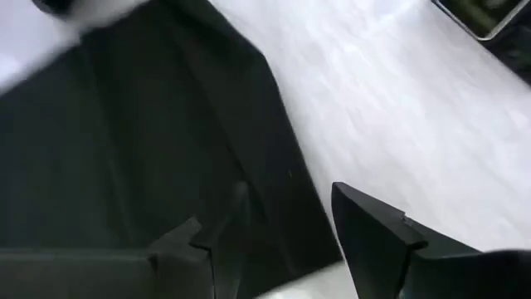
If you want to line up with the towel at (124,149), is it a left or a right move?
Answer: left
From the tips of the fingers, how far forward along the approach axis is the towel at (124,149) in mm?
Answer: about 82 millimetres
